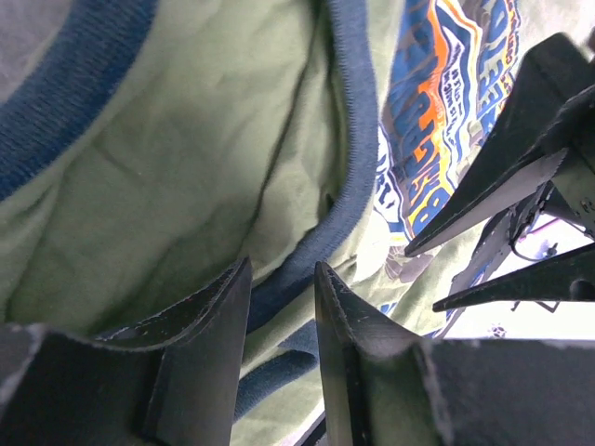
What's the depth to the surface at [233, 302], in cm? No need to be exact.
Around 11 cm.
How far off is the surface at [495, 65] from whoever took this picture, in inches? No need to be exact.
Around 10 in.
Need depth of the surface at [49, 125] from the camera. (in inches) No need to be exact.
Around 3 in.
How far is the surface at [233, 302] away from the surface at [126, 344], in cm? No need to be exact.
Around 5 cm.
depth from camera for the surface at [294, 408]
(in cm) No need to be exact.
Around 21 cm.
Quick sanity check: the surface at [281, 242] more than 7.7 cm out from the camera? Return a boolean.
True
